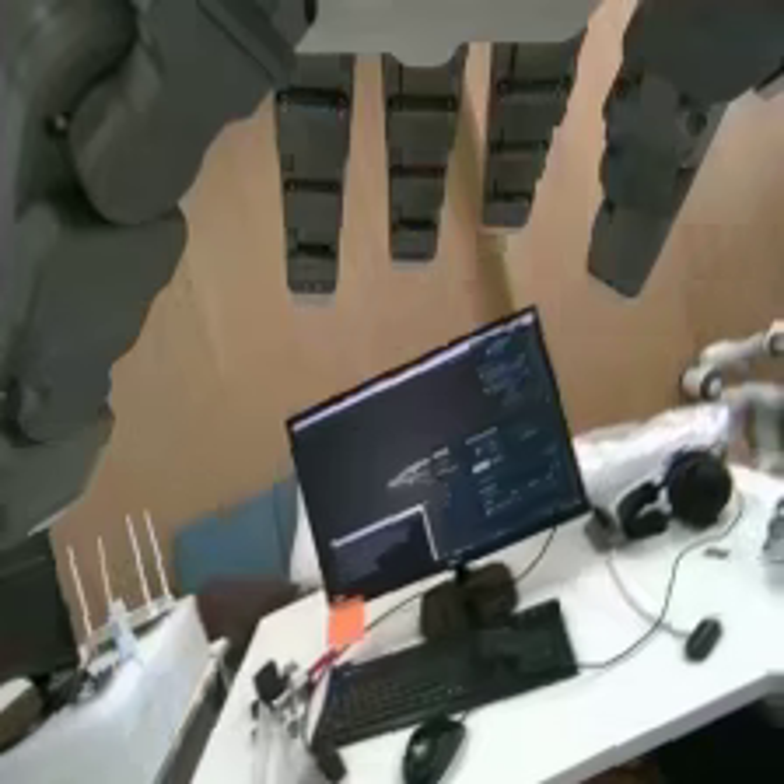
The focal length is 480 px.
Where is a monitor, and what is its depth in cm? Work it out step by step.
Location: (456, 456)
Opposite edges: (308, 519), (561, 408)
Apparent size = sqrt((561 - 308)^2 + (519 - 408)^2) = 276 px
Physical size: about 54.0 cm
Depth = focal length * physical size / apparent size = 480 * 54.0 / 276 = 93.9 cm
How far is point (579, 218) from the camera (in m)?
2.554
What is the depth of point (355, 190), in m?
2.690
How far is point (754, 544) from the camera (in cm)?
80.8
